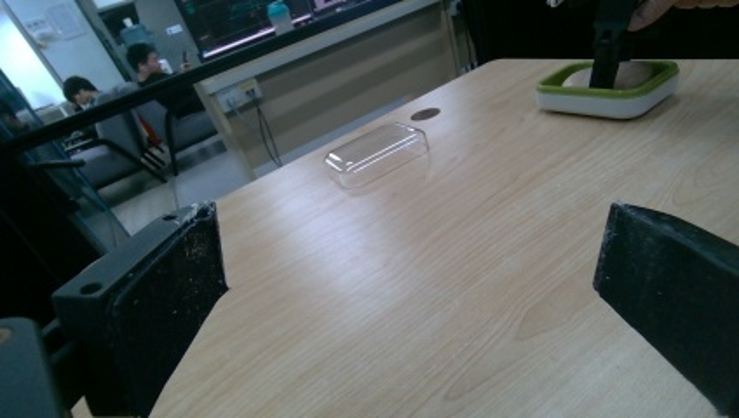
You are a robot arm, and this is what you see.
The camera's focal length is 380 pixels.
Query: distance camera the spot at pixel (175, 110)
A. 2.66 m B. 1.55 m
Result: A.
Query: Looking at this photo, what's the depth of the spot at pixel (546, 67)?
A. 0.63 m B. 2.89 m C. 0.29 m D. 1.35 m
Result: A.
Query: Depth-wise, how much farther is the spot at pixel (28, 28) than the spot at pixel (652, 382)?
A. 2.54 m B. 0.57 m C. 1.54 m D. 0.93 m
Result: A.
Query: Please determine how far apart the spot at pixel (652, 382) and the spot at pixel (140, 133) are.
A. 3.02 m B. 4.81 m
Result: A.
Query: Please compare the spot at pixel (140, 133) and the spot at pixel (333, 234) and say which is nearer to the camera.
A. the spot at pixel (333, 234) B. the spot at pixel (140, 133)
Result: A.
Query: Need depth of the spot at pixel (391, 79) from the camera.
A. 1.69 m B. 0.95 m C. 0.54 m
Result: A.
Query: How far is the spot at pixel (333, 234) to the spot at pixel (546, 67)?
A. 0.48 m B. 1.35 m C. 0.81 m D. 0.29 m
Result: A.
